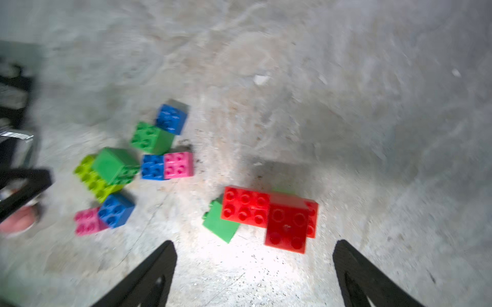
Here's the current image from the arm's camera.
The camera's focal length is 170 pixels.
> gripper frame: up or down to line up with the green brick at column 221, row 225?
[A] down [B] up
[A] down
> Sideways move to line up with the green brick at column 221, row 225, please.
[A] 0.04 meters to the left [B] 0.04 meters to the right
[A] 0.04 meters to the left
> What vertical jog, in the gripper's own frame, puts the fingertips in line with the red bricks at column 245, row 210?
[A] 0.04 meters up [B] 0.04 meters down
[B] 0.04 meters down
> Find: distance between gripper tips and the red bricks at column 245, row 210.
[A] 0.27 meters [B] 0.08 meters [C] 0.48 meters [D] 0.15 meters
[B] 0.08 meters
